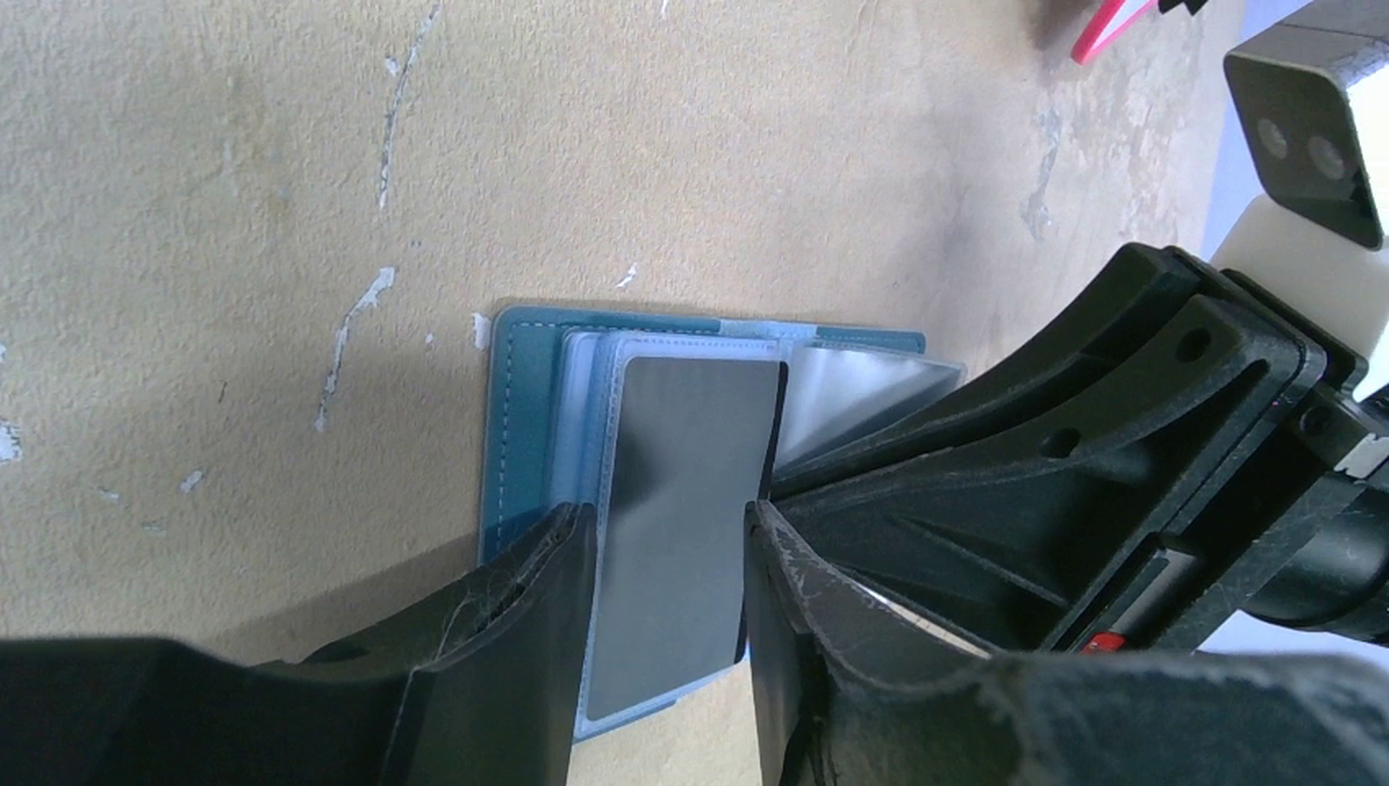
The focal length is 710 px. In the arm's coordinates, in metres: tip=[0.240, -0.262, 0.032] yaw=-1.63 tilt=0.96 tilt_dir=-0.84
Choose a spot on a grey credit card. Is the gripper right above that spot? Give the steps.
Grey credit card: at (680, 541)
Spot straight below the gripper: (629, 503)
Error right in the image: about 0.017 m
Error up in the image: about -0.014 m
Image right, in the arm's axes = (cos(yaw), sin(yaw)) = (cos(-1.63), sin(-1.63)) = (-0.059, -0.998)
Image up, in the arm's axes = (-sin(yaw), cos(yaw)) = (0.998, -0.059)
Move = error right * image right + error up * image up = 0.017 * (-0.059, -0.998) + (-0.014) * (0.998, -0.059) = (-0.015, -0.016) m
Target = tip + move = (0.240, -0.262) + (-0.015, -0.016) = (0.225, -0.278) m
Distance to move = sqrt((-0.015)^2 + (-0.016)^2) = 0.022 m
Lined up (within 0.02 m)? 0.022 >= 0.02, so no
